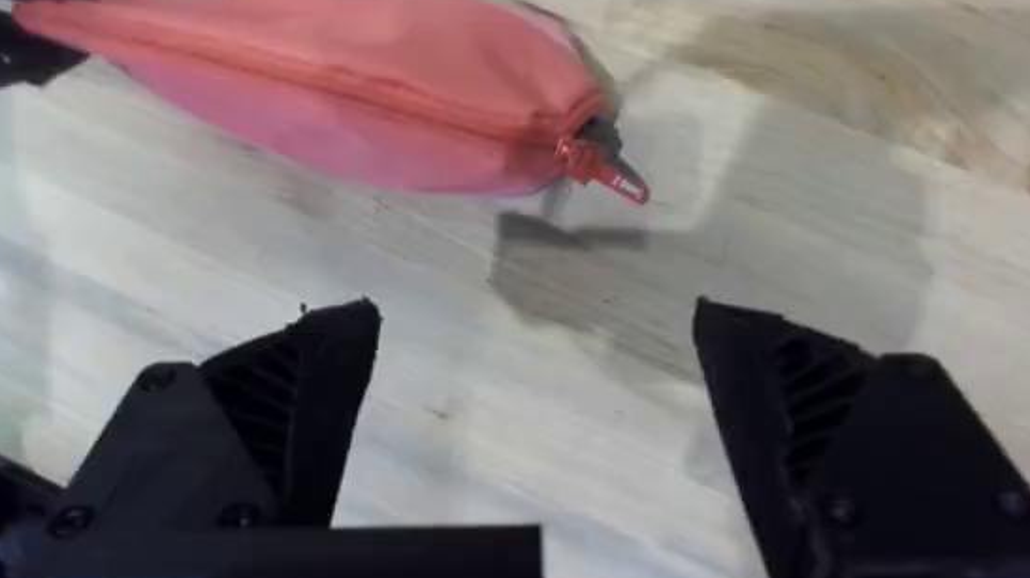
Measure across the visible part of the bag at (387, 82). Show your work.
Physical size ≈ 21.9 cm
Edge pixels: (16, 14), (590, 120)
Size in the image = √((590 − 16)² + (120 − 14)²) = 584 px
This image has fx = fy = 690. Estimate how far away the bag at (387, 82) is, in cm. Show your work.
Depth = focal length × physical size ÷ size in the image = 690 × 21.9 ÷ 584 = 25.9 cm
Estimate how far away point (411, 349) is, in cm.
36.5
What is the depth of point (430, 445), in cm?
37.6
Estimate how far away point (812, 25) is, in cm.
28.6
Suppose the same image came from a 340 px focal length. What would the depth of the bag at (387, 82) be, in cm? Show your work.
Depth = focal length × physical size ÷ size in the image = 340 × 21.9 ÷ 584 = 12.7 cm
